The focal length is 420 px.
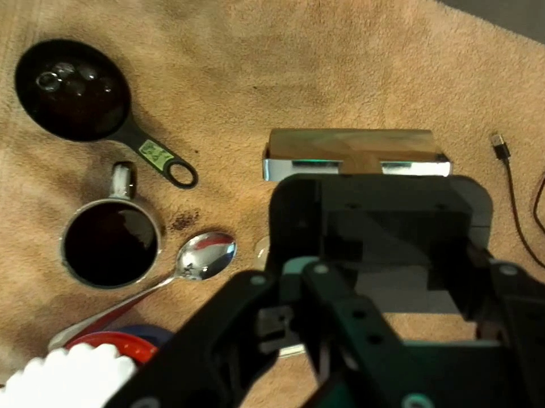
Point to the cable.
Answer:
(501, 148)

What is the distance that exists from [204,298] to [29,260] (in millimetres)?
162

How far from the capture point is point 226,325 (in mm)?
99

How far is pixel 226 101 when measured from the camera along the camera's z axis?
426mm

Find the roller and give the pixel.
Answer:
(351, 144)

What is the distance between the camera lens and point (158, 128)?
0.417 meters

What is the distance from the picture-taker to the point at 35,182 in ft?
1.308

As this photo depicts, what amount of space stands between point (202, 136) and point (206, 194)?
0.191ft

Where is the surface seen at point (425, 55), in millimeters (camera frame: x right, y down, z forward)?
(173, -168, 457)

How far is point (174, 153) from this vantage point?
0.388m

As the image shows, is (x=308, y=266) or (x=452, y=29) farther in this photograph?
(x=452, y=29)

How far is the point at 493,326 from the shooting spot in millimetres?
103

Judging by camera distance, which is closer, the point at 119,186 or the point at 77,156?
the point at 119,186

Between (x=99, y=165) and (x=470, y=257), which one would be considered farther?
(x=99, y=165)

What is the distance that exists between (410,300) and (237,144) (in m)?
0.308

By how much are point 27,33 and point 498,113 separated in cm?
49.6

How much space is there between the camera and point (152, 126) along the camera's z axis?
0.417 m

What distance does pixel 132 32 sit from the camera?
409 millimetres

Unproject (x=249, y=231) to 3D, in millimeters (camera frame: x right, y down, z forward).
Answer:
(-23, 29, 436)
